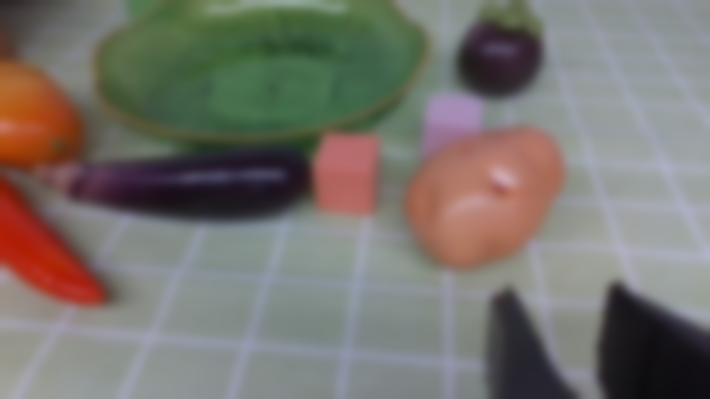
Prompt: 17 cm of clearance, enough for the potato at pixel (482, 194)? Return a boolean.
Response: True

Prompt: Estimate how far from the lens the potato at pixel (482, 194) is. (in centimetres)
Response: 22.9 cm from the camera.

